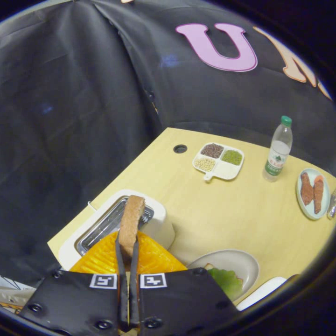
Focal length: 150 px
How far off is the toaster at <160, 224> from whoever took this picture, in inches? 8.3
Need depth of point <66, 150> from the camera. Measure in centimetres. 57.4
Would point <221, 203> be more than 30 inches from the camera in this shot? No
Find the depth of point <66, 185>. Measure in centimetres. 62.0
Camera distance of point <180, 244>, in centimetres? 32.1
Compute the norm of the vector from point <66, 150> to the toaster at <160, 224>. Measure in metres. 0.604
